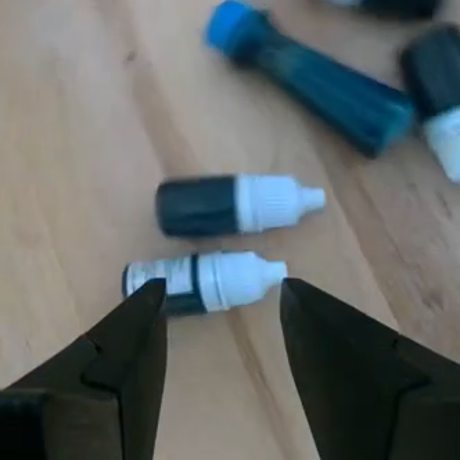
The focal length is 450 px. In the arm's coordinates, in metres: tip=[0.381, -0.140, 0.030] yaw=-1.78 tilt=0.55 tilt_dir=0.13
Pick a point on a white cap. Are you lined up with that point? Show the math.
White cap: at (205, 279)
Spot straight below the gripper: (229, 293)
Error right in the image: about -0.007 m
Error up in the image: about 0.004 m
Image right, in the arm's axes = (cos(yaw), sin(yaw)) = (cos(-1.78), sin(-1.78)) = (-0.208, -0.978)
Image up, in the arm's axes = (-sin(yaw), cos(yaw)) = (0.978, -0.208)
Move = error right * image right + error up * image up = -0.007 * (-0.208, -0.978) + 0.004 * (0.978, -0.208) = (0.005, 0.006) m
New position = tip + move = (0.381, -0.140) + (0.005, 0.006) = (0.386, -0.134) m
Distance to move = sqrt(0.005^2 + 0.006^2) = 0.008 m
Lined up (within 0.02 m)? 0.008 < 0.02, so yes
